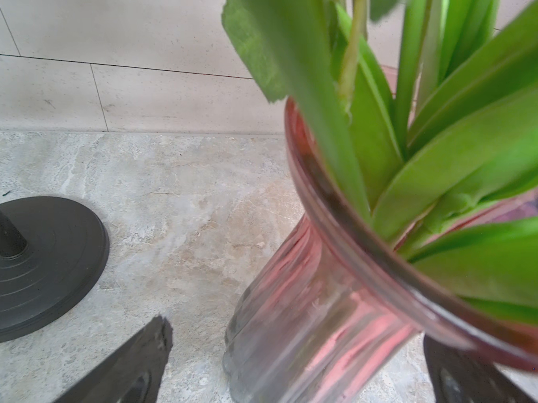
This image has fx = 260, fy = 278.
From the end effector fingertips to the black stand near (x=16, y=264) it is 23.9 centimeters.
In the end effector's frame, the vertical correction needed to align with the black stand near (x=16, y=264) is 5.8 centimeters down.
